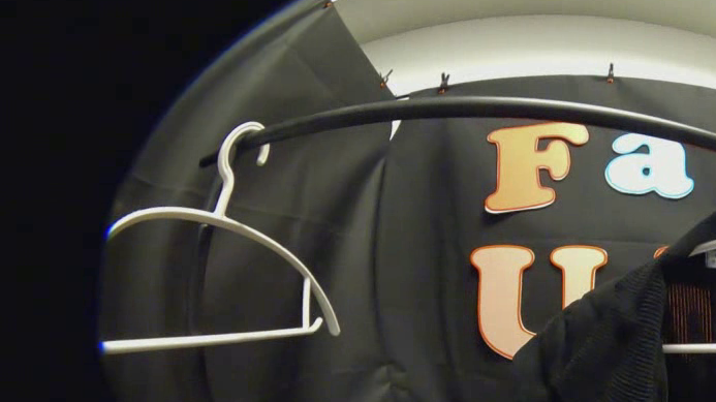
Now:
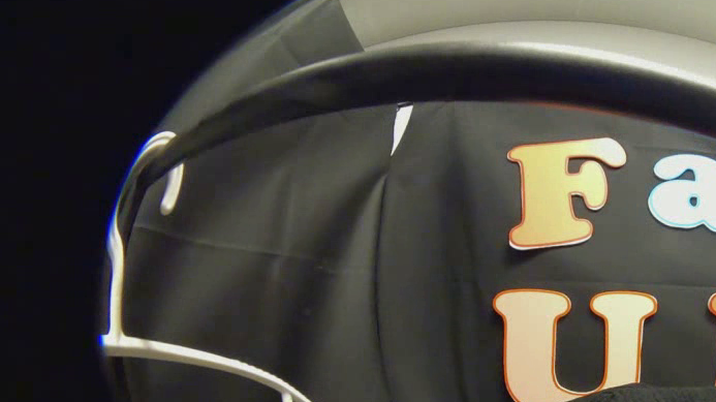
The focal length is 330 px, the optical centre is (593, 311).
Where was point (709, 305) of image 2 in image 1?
hidden
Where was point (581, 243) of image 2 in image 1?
[545, 207]
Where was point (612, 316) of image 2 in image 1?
[568, 267]
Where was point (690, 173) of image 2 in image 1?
[645, 147]
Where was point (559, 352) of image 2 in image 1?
[524, 298]
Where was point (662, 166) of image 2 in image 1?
[620, 143]
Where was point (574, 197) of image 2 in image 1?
[541, 170]
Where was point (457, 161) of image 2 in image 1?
[445, 144]
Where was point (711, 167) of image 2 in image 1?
[665, 143]
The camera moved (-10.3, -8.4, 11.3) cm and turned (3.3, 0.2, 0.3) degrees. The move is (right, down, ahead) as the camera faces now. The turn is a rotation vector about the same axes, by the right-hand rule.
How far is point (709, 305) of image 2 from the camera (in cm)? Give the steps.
Match in image 1: hidden, so can't triangulate
Depth by eye ≈ 69.0 cm
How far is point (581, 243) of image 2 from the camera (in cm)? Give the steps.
Match in image 1: (545, 207)
Lens distortion: too large to triangulate
Depth by eye ≈ 72.1 cm
